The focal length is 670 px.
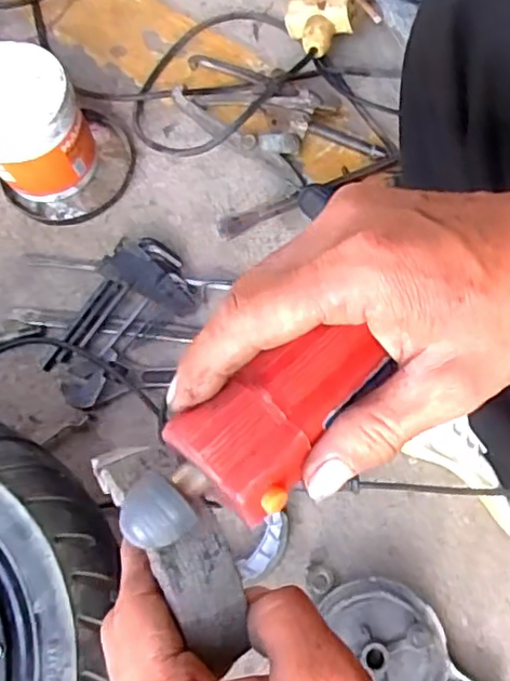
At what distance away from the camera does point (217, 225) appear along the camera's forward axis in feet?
2.473

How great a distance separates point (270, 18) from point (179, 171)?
25.0cm

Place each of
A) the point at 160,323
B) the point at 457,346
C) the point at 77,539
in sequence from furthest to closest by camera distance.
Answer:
the point at 160,323
the point at 77,539
the point at 457,346

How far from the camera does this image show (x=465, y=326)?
209mm

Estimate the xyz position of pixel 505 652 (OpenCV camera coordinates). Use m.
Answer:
(0.231, 0.283, 0.597)

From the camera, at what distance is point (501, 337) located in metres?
0.212

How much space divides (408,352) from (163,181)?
602mm

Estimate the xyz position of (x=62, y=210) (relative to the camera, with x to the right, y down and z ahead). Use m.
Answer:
(-0.208, -0.146, 0.761)

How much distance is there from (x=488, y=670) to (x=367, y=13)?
75.8 centimetres

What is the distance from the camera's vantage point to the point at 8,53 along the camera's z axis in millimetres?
675

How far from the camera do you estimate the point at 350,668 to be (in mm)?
214

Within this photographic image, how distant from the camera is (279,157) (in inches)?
29.80

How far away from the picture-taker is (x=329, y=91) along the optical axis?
2.597 ft

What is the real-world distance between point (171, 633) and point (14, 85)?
1.969 feet

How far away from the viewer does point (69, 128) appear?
682mm

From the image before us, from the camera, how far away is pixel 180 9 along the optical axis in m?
0.849

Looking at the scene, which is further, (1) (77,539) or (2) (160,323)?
(2) (160,323)

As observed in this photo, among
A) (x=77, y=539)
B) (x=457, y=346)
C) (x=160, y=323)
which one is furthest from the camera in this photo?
(x=160, y=323)

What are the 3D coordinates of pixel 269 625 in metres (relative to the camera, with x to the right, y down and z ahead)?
(0.006, 0.095, 0.228)

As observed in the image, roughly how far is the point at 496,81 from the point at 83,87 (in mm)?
624

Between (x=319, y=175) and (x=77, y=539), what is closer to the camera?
(x=77, y=539)

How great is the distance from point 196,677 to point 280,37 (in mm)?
780
